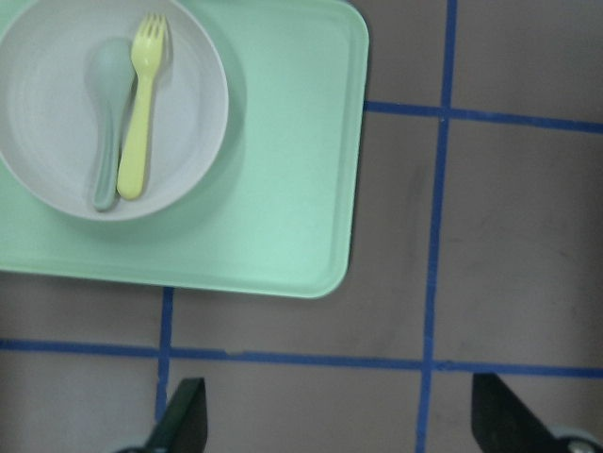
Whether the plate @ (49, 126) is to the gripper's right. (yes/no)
no
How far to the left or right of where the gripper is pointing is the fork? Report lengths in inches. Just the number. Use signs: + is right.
-5.9
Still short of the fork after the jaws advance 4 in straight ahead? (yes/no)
yes
